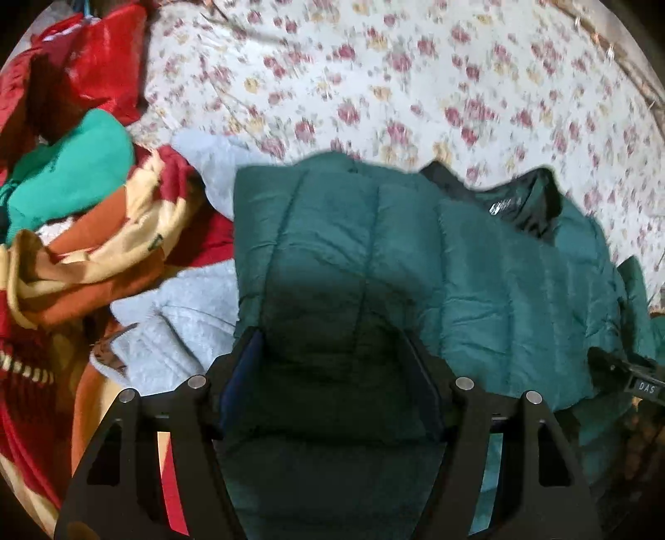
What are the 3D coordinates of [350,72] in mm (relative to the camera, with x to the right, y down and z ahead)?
(27, -251, 248)

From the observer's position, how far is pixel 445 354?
0.348 ft

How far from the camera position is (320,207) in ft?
0.431

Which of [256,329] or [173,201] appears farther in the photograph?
[173,201]

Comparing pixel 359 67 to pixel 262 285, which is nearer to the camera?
pixel 262 285

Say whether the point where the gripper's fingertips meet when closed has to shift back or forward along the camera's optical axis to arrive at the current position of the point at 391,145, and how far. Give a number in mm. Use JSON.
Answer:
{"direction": "forward", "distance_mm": 122}

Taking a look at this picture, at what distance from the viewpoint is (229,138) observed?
8.69 inches

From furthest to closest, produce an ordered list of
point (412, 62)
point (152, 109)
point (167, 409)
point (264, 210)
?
point (152, 109)
point (412, 62)
point (264, 210)
point (167, 409)

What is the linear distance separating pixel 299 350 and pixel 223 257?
6.70 inches

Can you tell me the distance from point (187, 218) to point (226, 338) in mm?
153

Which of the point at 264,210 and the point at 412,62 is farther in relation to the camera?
the point at 412,62

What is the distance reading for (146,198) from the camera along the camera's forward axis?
176 millimetres

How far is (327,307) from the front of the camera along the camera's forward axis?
0.110 m

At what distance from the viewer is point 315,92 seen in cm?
25.3

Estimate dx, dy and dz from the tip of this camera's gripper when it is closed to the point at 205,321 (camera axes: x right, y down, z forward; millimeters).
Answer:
(-69, -7, 0)

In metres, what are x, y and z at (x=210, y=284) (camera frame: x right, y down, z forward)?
(-0.075, 0.008, 0.152)

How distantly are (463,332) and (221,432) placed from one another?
0.358ft

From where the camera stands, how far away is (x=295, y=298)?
111mm

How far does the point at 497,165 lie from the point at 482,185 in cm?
3.6

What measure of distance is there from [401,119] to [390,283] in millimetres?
229

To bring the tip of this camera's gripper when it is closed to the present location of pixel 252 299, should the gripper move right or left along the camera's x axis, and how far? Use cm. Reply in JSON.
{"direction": "left", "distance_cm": 3.5}

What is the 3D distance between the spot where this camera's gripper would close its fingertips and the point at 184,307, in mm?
84

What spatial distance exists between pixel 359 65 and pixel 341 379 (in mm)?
340

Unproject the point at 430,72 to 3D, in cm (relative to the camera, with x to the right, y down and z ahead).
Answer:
(12.4, -24.6, 22.4)

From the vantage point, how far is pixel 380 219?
13.0cm

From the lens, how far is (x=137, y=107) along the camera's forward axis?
0.896 feet

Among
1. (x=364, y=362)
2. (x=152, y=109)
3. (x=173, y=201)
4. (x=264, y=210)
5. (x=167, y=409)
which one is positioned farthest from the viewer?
(x=152, y=109)
